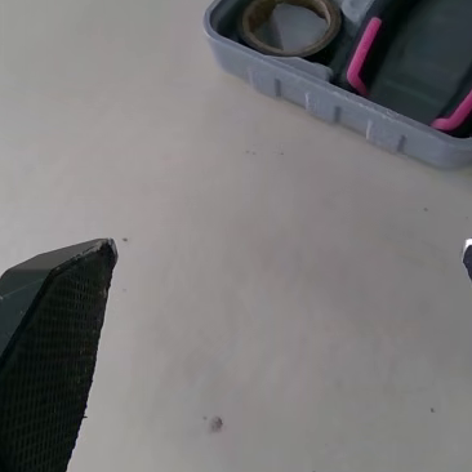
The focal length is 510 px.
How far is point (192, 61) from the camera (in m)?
0.212
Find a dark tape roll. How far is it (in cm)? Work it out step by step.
Location: (317, 3)
Edges: (243, 12), (339, 31)
Size in the image = sqrt((339 - 243)^2 + (31 - 12)^2) = 98 px
Physical size ≈ 4.0 cm
Depth = focal length * physical size / size in the image = 510 * 4.0 / 98 = 20.8 cm
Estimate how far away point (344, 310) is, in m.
0.161
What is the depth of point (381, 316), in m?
0.159
